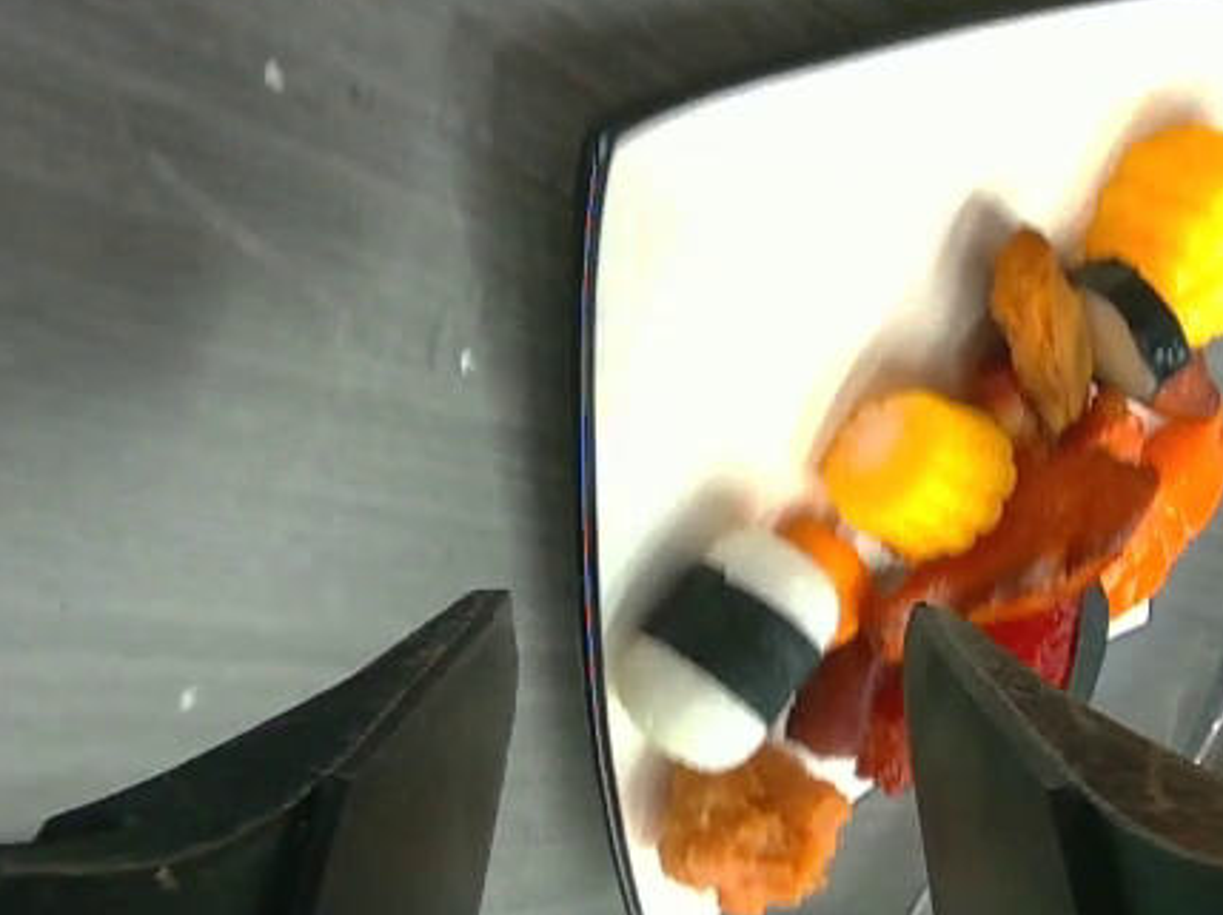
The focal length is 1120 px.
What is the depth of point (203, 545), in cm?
17.6
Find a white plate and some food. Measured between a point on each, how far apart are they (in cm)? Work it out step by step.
White plate: at (793, 229), depth ≈ 20.8 cm
Food: at (751, 833), depth ≈ 23.8 cm
Difference in the image plane ≈ 12.2 cm
Depth difference = 23.8 - 20.8 = 3.0 cm
Total distance = sqrt(difference in the image plane^2 + depth difference^2) = sqrt(12.2^2 + 3.0^2) = 12.6 cm
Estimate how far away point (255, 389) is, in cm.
17.0
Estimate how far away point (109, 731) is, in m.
0.180
